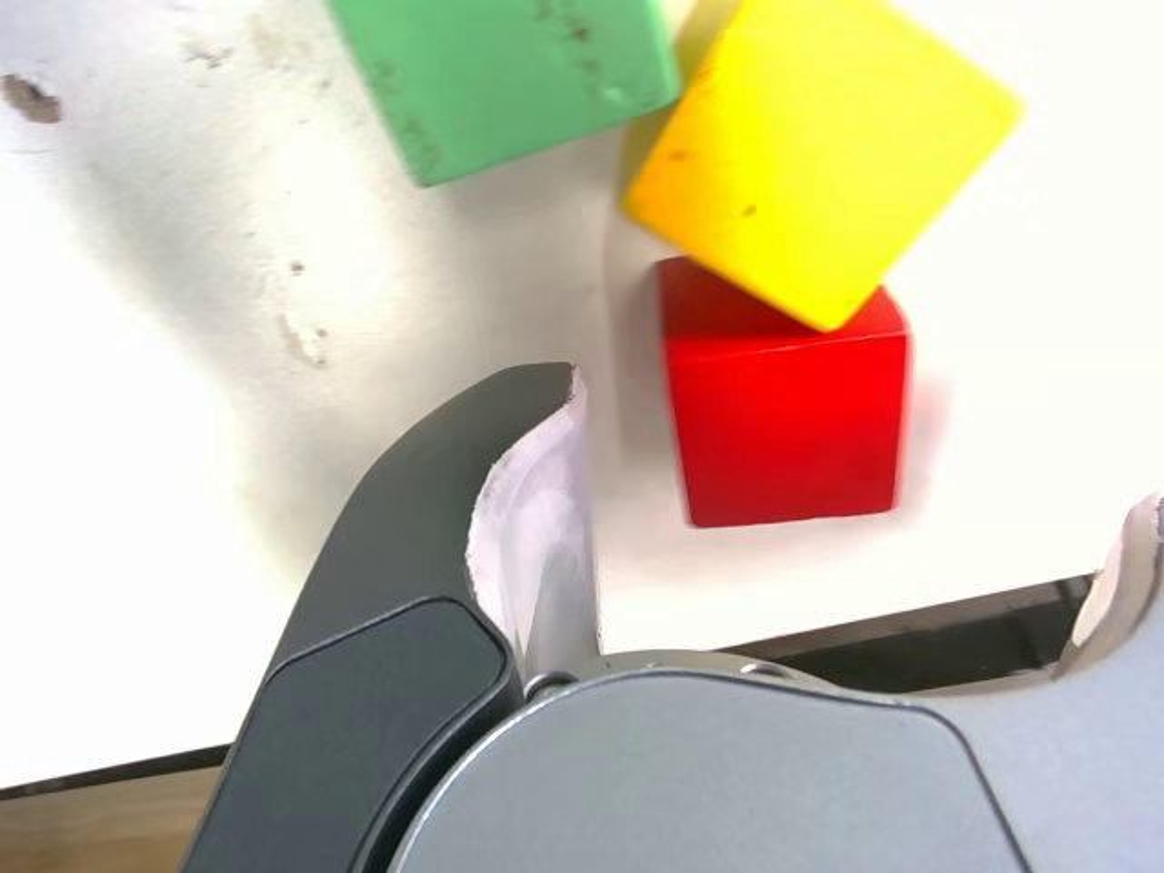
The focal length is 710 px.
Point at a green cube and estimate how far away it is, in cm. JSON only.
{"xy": [501, 75], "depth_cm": 9.3}
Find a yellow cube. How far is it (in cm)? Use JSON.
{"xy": [819, 155], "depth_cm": 9.7}
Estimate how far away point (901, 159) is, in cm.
9.6
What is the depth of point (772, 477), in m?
0.134
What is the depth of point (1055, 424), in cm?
17.0
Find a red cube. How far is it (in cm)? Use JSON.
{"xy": [786, 410], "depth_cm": 12.5}
